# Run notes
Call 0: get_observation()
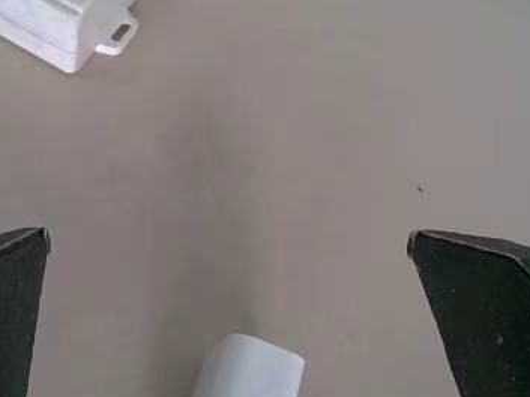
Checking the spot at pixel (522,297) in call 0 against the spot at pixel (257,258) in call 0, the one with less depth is the spot at pixel (522,297) in call 0.
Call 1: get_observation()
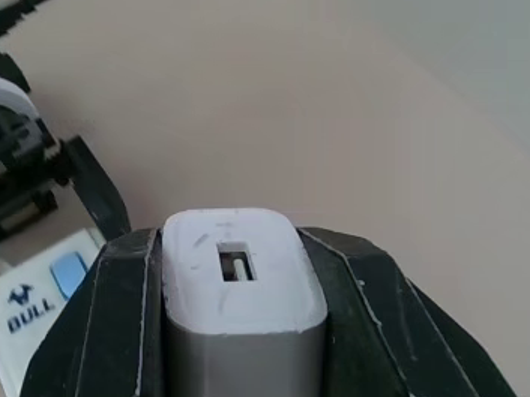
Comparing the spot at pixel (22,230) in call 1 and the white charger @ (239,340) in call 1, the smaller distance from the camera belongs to the white charger @ (239,340) in call 1.
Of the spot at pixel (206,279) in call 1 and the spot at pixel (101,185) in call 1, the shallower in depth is the spot at pixel (206,279) in call 1.
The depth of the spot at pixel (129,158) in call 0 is twenty-two centimetres.
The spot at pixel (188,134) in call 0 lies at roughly twenty-four centimetres from the camera.
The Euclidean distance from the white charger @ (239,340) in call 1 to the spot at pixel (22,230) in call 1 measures twenty-five centimetres.
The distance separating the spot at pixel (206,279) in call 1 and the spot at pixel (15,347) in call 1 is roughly sixteen centimetres.
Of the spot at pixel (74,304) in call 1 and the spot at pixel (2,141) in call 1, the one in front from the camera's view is the spot at pixel (74,304) in call 1.
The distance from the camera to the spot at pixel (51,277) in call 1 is twenty-three centimetres.
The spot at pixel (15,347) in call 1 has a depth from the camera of twenty-one centimetres.
